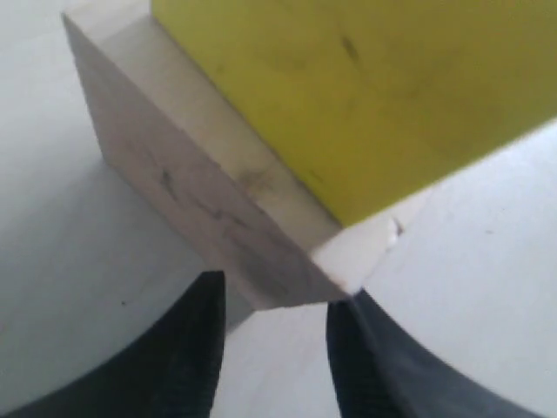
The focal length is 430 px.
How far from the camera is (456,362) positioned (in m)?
0.171

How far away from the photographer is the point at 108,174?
0.509ft

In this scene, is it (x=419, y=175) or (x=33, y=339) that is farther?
(x=33, y=339)

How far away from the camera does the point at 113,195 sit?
0.503ft

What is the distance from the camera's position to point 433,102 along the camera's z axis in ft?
0.185

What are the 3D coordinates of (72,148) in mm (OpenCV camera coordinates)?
(-73, -15, 155)

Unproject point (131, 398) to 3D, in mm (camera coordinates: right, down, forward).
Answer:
(-21, 30, 61)

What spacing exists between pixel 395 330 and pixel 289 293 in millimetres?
32

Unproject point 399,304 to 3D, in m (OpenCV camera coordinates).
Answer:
(0.049, 0.046, 0.171)

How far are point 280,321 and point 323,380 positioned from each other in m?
0.025

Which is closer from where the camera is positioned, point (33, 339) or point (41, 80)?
point (33, 339)

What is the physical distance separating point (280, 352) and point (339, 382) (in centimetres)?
5.1

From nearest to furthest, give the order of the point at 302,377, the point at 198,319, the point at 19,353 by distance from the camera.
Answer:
the point at 198,319 → the point at 19,353 → the point at 302,377

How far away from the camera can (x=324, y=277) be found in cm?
8.6

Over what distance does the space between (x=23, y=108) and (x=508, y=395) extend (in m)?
0.215

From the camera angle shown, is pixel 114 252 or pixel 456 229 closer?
pixel 114 252

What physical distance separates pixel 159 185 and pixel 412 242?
10.9 cm

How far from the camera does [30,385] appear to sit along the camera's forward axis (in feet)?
0.428

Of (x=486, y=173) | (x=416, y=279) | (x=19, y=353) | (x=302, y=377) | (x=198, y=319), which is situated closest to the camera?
(x=198, y=319)

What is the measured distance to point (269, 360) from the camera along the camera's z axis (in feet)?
0.496

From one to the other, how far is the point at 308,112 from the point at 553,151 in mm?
199

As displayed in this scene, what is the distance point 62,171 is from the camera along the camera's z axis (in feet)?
0.496

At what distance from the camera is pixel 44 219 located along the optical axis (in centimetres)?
14.5
